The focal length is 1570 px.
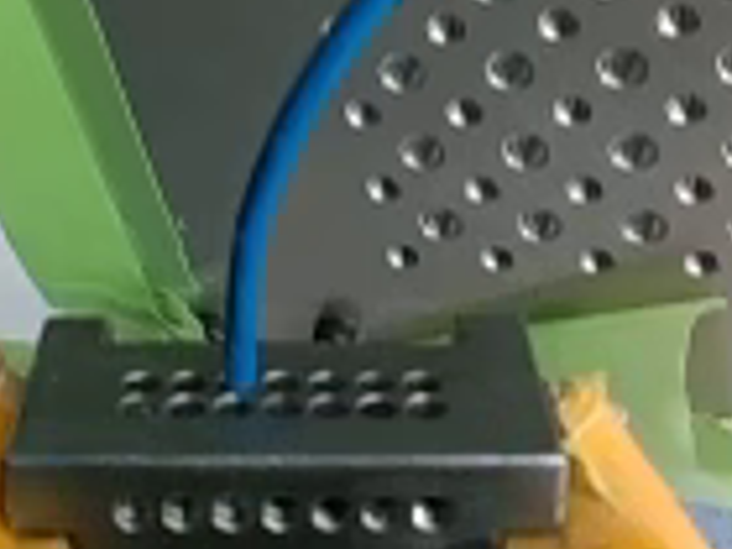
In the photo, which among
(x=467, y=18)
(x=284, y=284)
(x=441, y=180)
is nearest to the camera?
(x=467, y=18)

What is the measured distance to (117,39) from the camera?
1.006 ft

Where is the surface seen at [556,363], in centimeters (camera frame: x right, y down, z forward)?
(4.1, 1.9, 34.5)

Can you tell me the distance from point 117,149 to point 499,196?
0.081 meters

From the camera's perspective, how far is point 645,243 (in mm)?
317

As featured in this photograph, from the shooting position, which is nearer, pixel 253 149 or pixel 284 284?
pixel 253 149

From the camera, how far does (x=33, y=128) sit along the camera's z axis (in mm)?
331

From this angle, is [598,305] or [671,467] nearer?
[598,305]

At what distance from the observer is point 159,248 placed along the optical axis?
1.154 ft

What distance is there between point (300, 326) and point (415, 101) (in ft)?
0.261

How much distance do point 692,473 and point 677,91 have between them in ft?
0.357

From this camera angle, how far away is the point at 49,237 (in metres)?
0.358

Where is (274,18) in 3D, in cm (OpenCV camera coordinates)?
(-1.7, -4.8, 29.3)

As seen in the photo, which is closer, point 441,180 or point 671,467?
point 441,180

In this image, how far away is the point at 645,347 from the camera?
0.334 meters

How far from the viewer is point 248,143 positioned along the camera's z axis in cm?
32.1

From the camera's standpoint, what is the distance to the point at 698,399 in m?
0.350

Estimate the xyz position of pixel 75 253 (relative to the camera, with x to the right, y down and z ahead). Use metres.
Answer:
(-0.067, -0.005, 0.360)

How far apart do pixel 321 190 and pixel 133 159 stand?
0.041 meters

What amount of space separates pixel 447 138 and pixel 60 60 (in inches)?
3.14

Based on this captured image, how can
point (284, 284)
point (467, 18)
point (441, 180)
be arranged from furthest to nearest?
point (284, 284) → point (441, 180) → point (467, 18)

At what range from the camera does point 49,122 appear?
329 mm
